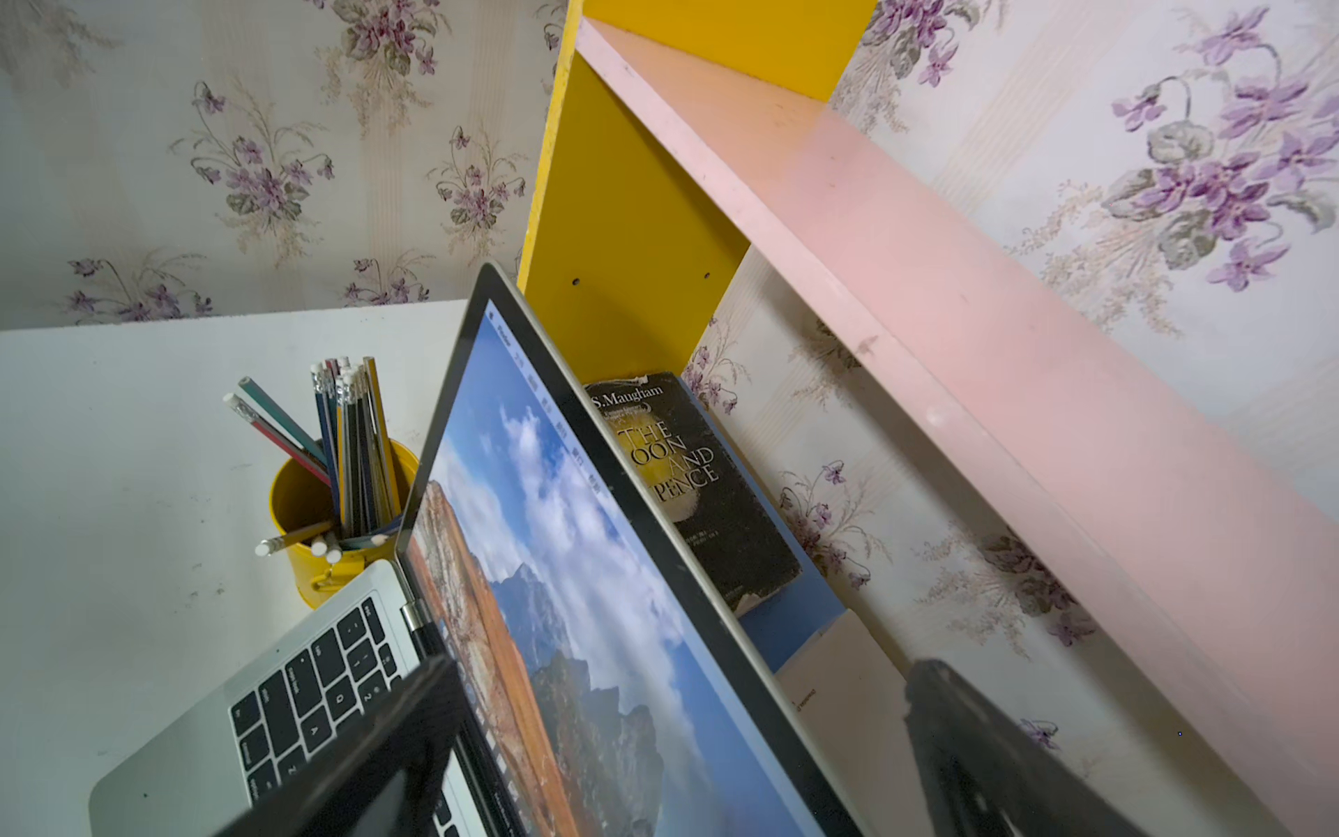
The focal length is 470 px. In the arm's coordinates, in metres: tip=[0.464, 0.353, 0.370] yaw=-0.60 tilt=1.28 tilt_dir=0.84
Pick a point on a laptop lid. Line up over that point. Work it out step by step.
Laptop lid: at (644, 734)
Spot straight below the gripper: (519, 817)
Gap right in the image ≈ 0.019 m
Gap up in the image ≈ 0.008 m
Image right, in the arm's axes = (cos(yaw), sin(yaw)) = (cos(-0.60), sin(-0.60)) = (0.825, -0.565)
Image up, in the arm's axes = (-sin(yaw), cos(yaw)) = (0.565, 0.825)
Move = gap right * image right + gap up * image up = 0.019 * (0.825, -0.565) + 0.008 * (0.565, 0.825) = (0.020, -0.004) m
Target = tip + move = (0.464, 0.353) + (0.020, -0.004) = (0.484, 0.349) m
Distance to move = sqrt(0.020^2 + (-0.004)^2) = 0.02040 m
Lined up before moving (within 0.02 m)? 0.02040 >= 0.02, so no
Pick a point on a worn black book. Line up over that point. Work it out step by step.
Worn black book: at (694, 480)
Spot straight below the gripper: (519, 817)
Gap right in the image ≈ 0.100 m
Gap up in the image ≈ 0.219 m
Image right, in the arm's axes = (cos(yaw), sin(yaw)) = (cos(-0.60), sin(-0.60)) = (0.825, -0.565)
Image up, in the arm's axes = (-sin(yaw), cos(yaw)) = (0.565, 0.825)
Move = gap right * image right + gap up * image up = 0.100 * (0.825, -0.565) + 0.219 * (0.565, 0.825) = (0.206, 0.124) m
Target = tip + move = (0.464, 0.353) + (0.206, 0.124) = (0.670, 0.477) m
Distance to move = sqrt(0.206^2 + 0.124^2) = 0.240 m
Lined up before moving (within 0.02 m)? 0.240 >= 0.02, so no
